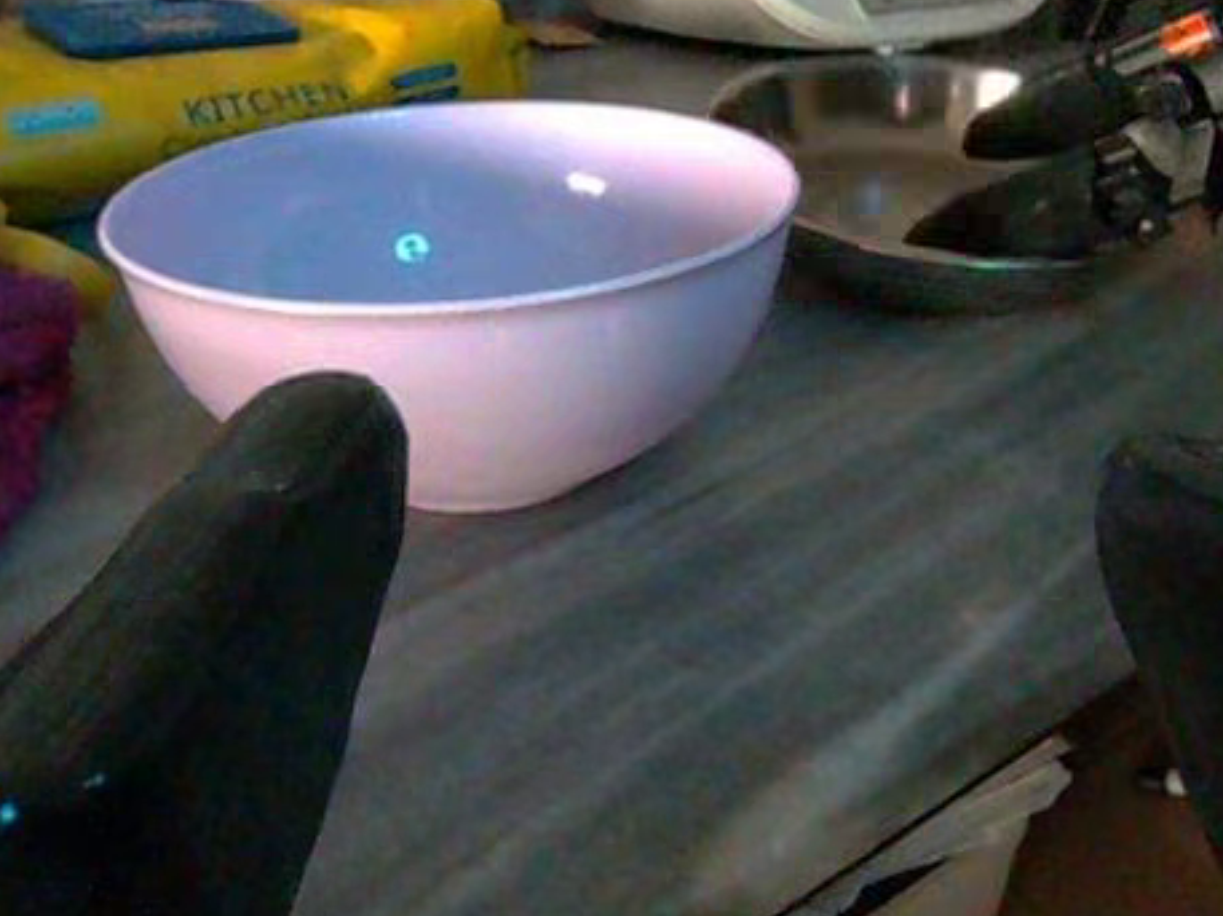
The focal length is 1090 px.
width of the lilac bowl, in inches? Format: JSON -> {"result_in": 4.6}
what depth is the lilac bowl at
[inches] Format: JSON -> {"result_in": 11.1}
